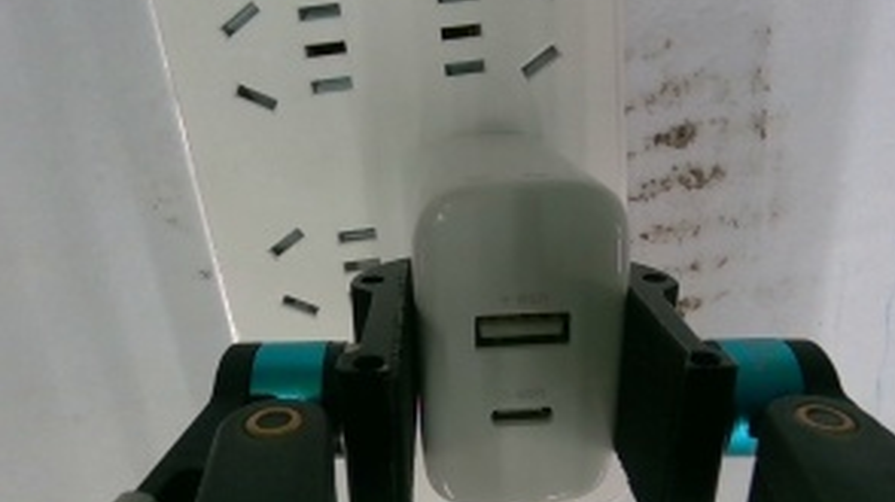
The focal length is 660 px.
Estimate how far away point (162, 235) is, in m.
0.161
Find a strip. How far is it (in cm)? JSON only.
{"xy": [302, 120], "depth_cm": 12.6}
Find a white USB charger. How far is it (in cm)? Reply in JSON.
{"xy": [522, 363], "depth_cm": 9.6}
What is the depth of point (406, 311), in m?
0.099
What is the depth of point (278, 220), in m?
0.133
